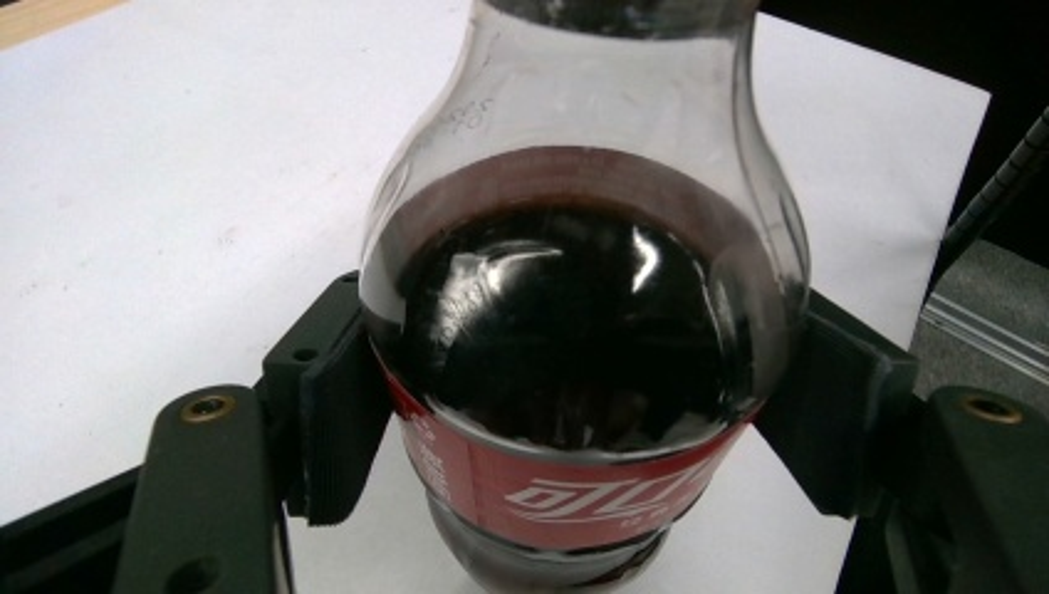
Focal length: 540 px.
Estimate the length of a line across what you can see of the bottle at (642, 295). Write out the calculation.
Actual span ≈ 6.6 cm
Endpoints: (362, 295), (805, 295)
Span in pixels = 805 - 362 = 443 px
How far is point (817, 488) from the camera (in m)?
0.084
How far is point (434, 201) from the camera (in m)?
0.072
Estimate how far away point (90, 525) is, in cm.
6.1
